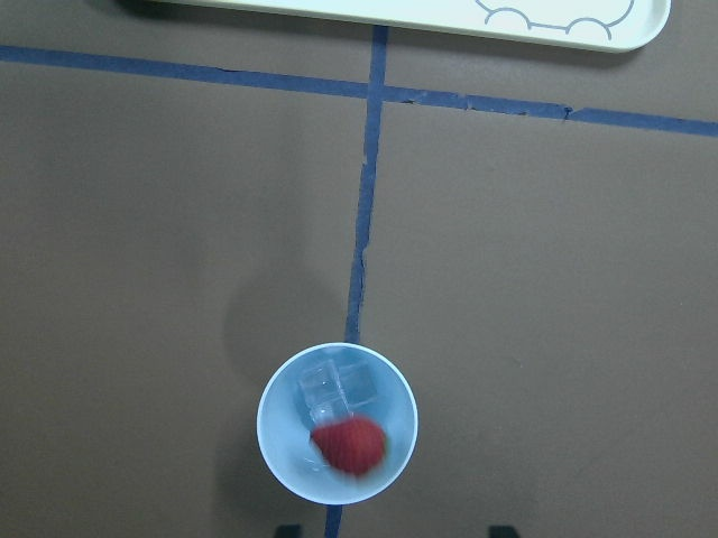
> Need depth of the spot at pixel <11, 522> from the camera. Tell me briefly.
32 cm, roughly.
> Report the depth value at the spot at pixel <342, 120>. Tell me briefly.
The spot at pixel <342, 120> sits about 33 cm away.
> Please determine how far apart the spot at pixel <214, 192> and the spot at pixel <259, 218> are. Tell me briefly.
Around 3 cm.
> The spot at pixel <214, 192> — depth? Tell me briefly.
33 cm.
